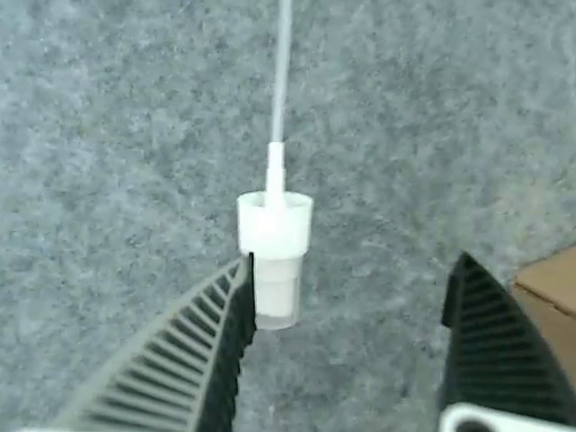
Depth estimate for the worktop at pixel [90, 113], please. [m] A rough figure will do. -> 0.15
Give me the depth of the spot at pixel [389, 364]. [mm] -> 180
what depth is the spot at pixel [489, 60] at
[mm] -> 157
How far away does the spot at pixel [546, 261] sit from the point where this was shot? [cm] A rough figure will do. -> 18
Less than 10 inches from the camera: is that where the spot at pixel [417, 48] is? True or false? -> true
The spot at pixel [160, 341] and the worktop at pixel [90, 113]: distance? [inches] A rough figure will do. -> 3
